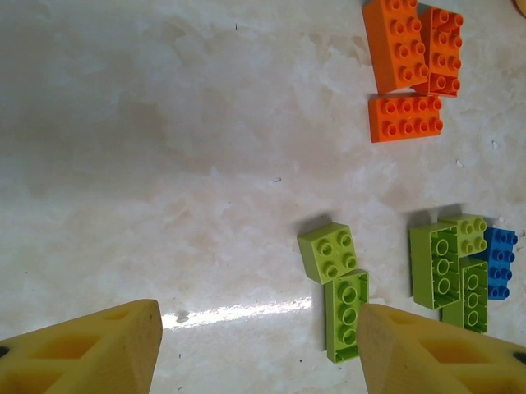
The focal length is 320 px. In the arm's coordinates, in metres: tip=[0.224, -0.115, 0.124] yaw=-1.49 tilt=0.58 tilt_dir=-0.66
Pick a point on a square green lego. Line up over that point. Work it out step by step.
Square green lego: at (327, 246)
Going straight down, the gripper lands at: (184, 248)
Error right in the picture ≈ 0.090 m
Error up in the picture ≈ 0.000 m
Picture right, in the arm's axes = (cos(yaw), sin(yaw)) = (cos(-1.49), sin(-1.49)) = (0.081, -0.997)
Picture up, in the arm's axes = (-sin(yaw), cos(yaw)) = (0.997, 0.081)
Move = error right × picture right + error up × picture up = 0.090 × (0.081, -0.997) + 0.000 × (0.997, 0.081) = (0.007, -0.090) m
Goal = tip + move = (0.224, -0.115) + (0.007, -0.090) = (0.231, -0.205) m
Distance to move = √(0.007² + (-0.090)²) = 0.090 m
Lined up already (within 0.02 m)? 0.090 ≥ 0.02, so no
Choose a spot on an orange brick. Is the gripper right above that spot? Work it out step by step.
Orange brick: at (393, 26)
Going straight down, the gripper lands at: (184, 248)
Error right in the picture ≈ 0.138 m
Error up in the picture ≈ 0.150 m
Picture right, in the arm's axes = (cos(yaw), sin(yaw)) = (cos(-1.49), sin(-1.49)) = (0.081, -0.997)
Picture up, in the arm's axes = (-sin(yaw), cos(yaw)) = (0.997, 0.081)
Move = error right × picture right + error up × picture up = 0.138 × (0.081, -0.997) + 0.150 × (0.997, 0.081) = (0.161, -0.125) m
Goal = tip + move = (0.224, -0.115) + (0.161, -0.125) = (0.385, -0.240) m
Distance to move = √(0.161² + (-0.125)²) = 0.204 m
Lined up (within 0.02 m)? 0.204 ≥ 0.02, so no
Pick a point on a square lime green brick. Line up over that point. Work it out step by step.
Square lime green brick: at (472, 226)
Going straight down, the gripper lands at: (184, 248)
Error right in the picture ≈ 0.228 m
Error up in the picture ≈ 0.009 m
Picture right, in the arm's axes = (cos(yaw), sin(yaw)) = (cos(-1.49), sin(-1.49)) = (0.081, -0.997)
Picture up, in the arm's axes = (-sin(yaw), cos(yaw)) = (0.997, 0.081)
Move = error right × picture right + error up × picture up = 0.228 × (0.081, -0.997) + 0.009 × (0.997, 0.081) = (0.027, -0.227) m
Goal = tip + move = (0.224, -0.115) + (0.027, -0.227) = (0.251, -0.342) m
Distance to move = √(0.027² + (-0.227)²) = 0.229 m
Lined up already (within 0.02 m)? 0.229 ≥ 0.02, so no
